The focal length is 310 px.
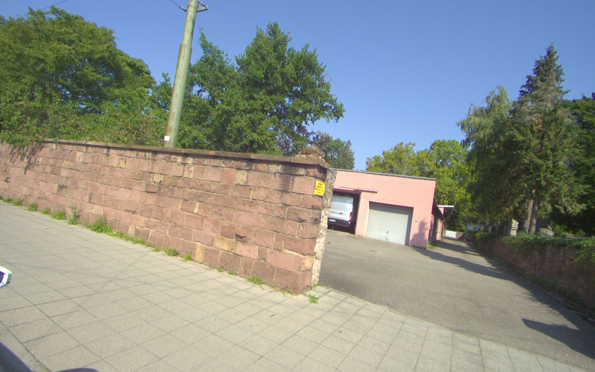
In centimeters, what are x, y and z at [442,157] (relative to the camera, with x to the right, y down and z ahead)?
(3665, -897, 7804)

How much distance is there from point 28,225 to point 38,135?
138 inches

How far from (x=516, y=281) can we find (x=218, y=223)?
10.3 m

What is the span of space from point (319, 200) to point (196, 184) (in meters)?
2.41

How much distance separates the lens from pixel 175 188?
19.3 feet

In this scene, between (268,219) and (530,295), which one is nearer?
(268,219)

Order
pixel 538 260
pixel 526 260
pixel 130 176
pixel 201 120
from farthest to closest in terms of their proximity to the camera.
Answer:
pixel 201 120 → pixel 526 260 → pixel 538 260 → pixel 130 176

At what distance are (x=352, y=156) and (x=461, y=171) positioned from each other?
36.4 metres

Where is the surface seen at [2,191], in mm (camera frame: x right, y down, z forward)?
(-9297, -89, 9602)

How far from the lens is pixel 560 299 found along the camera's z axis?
25.4 ft

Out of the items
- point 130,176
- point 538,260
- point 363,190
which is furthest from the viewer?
point 363,190

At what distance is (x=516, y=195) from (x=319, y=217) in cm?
2161

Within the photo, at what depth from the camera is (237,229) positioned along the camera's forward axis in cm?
507

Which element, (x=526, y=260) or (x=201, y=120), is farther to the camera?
(x=201, y=120)

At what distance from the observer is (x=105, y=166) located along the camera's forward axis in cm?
708

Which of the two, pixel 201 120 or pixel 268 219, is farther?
pixel 201 120

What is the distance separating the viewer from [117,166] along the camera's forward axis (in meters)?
6.82

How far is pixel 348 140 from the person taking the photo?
2082 inches

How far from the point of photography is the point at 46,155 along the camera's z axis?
8.45 metres

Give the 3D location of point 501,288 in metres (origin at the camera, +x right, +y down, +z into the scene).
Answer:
(5.45, 2.43, 8.21)

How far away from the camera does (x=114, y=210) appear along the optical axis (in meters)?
6.73

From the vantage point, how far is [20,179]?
908cm

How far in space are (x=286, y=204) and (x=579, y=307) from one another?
725 cm
